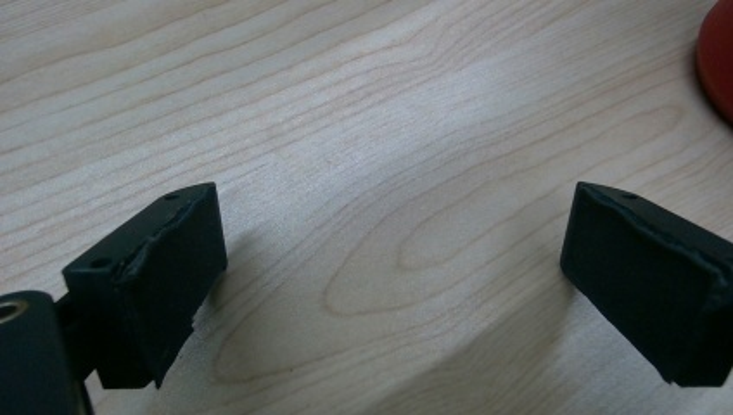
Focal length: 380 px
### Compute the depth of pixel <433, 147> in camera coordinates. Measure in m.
0.118

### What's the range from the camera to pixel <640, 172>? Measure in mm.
113

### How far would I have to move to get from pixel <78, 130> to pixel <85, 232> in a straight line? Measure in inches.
1.4

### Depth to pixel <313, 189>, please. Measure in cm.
11.4

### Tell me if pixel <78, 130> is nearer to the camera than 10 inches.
yes

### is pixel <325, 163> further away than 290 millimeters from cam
no

